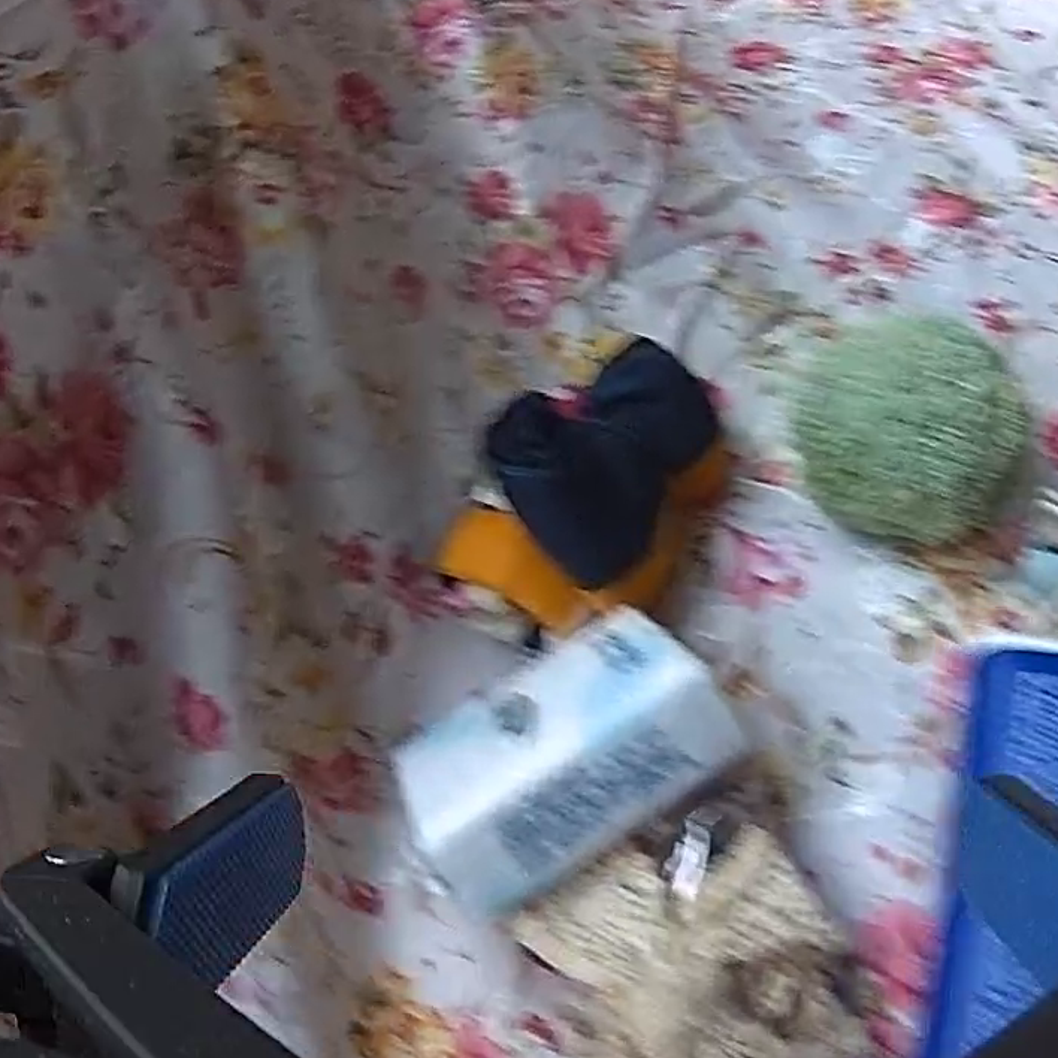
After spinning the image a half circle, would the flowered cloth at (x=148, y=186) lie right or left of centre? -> Right.
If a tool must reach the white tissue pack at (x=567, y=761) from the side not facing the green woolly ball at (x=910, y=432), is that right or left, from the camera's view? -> Left.
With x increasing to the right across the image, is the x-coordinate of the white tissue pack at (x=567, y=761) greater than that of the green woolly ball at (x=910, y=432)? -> No.
